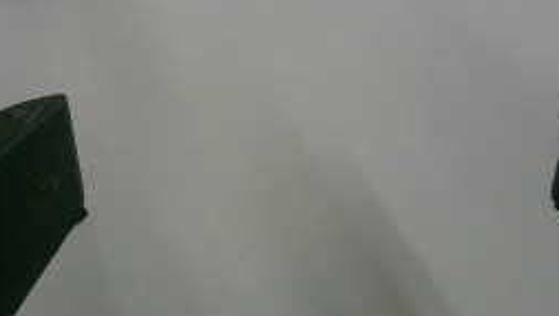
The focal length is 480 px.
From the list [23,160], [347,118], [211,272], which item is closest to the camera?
[23,160]

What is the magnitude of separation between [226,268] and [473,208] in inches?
3.30

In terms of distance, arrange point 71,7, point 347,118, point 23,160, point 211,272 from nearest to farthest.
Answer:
1. point 23,160
2. point 211,272
3. point 347,118
4. point 71,7

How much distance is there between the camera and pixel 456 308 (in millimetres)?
148

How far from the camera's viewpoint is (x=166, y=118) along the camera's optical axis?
0.182 meters

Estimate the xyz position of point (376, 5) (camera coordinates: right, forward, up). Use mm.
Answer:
(41, 200, 65)

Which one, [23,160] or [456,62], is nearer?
[23,160]

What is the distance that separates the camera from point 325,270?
155 mm

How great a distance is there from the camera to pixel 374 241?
0.158 metres

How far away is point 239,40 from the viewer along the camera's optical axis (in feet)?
0.643

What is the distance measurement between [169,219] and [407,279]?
0.080 metres

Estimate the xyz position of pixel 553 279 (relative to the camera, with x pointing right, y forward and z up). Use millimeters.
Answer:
(84, 150, -37)

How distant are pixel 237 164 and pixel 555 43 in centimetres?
13.4

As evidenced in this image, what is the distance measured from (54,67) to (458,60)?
0.164m

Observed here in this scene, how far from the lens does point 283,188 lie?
168 mm

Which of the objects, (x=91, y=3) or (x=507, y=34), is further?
(x=91, y=3)

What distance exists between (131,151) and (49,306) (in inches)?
2.24

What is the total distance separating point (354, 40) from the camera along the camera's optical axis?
19.3 centimetres

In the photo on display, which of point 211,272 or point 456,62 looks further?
point 456,62

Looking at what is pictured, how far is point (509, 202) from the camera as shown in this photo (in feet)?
0.528

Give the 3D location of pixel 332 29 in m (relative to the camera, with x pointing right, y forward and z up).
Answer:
(0.022, 0.195, 0.053)

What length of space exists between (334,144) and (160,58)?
3.16 inches

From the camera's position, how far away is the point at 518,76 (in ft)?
0.594
